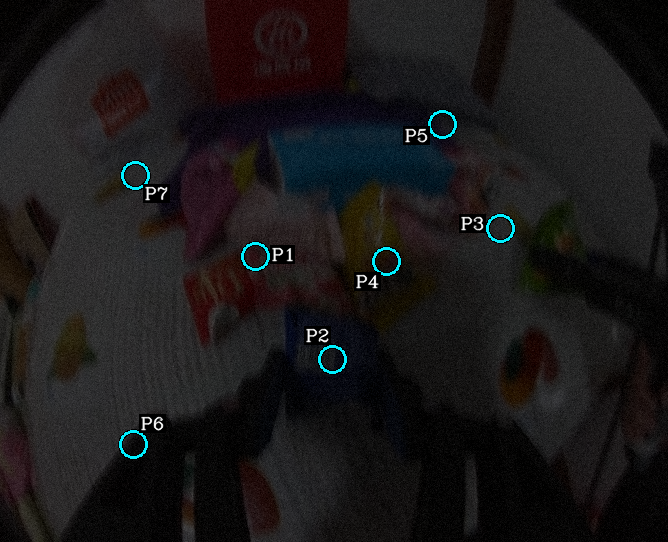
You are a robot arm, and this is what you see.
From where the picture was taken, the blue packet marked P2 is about 4.1 inches away.
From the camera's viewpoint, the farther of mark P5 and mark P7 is mark P5.
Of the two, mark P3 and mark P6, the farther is mark P3.
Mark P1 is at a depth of 6.1 inches.
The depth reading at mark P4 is 5.9 inches.
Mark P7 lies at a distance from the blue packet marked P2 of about 15.0 inches.
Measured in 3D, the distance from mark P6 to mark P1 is 5.0 inches.
